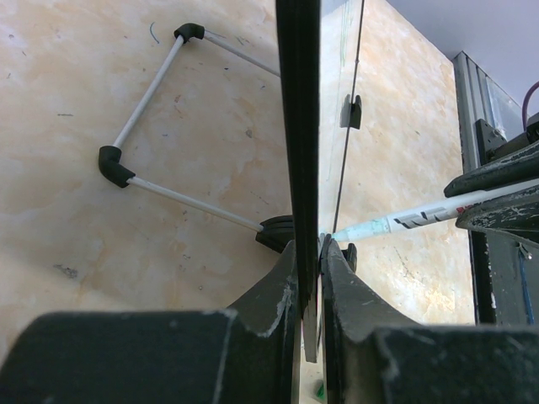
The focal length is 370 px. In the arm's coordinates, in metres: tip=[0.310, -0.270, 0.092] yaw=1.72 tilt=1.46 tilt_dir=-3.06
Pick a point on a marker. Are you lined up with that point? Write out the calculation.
Marker: pixel (434, 212)
Spot straight below the gripper: (237, 304)
Offset right in the image ~ 0.057 m
Offset up in the image ~ 0.025 m
Image right, in the arm's axes = (cos(yaw), sin(yaw)) = (cos(1.72), sin(1.72)) = (-0.149, 0.989)
Image up, in the arm's axes = (-sin(yaw), cos(yaw)) = (-0.989, -0.149)
Move = offset right * image right + offset up * image up = 0.057 * (-0.149, 0.989) + 0.025 * (-0.989, -0.149) = (-0.033, 0.053) m
Target = tip + move = (0.310, -0.270) + (-0.033, 0.053) = (0.277, -0.217) m
Length of the move = sqrt((-0.033)**2 + 0.053**2) = 0.062 m
Lined up (within 0.02 m)? 0.062 >= 0.02, so no
